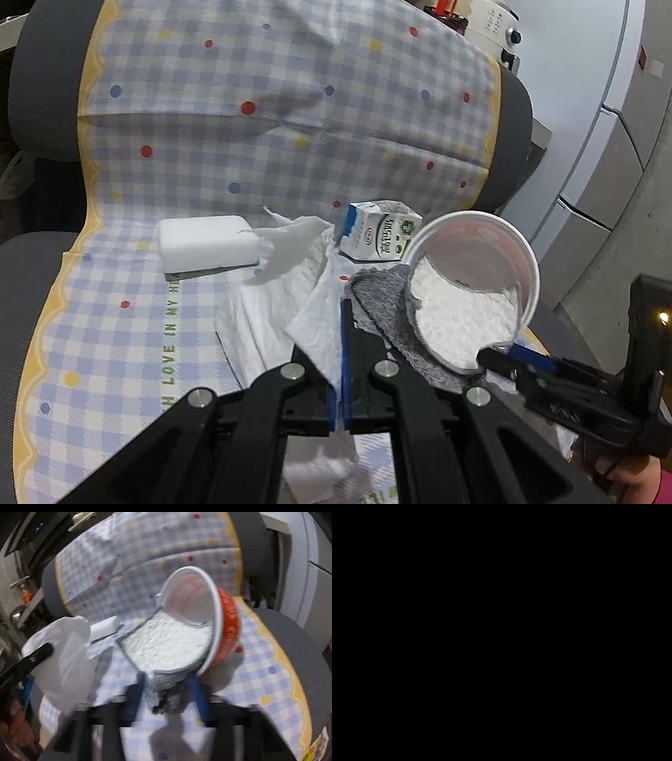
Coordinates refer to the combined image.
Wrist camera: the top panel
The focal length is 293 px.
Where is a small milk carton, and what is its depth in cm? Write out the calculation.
Position in the image: (379, 235)
Endpoints: (381, 201), (381, 261)
Apparent size = 261 - 201 = 60 px
Actual size: about 8.1 cm
Distance = focal length * actual size / apparent size = 293 * 8.1 / 60 = 39.6 cm
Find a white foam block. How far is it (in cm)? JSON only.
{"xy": [204, 246], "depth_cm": 26.1}
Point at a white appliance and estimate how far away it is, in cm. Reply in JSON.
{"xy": [493, 28], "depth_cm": 51.5}
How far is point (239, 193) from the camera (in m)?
0.334
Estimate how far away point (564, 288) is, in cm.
82.1
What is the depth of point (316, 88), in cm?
28.4
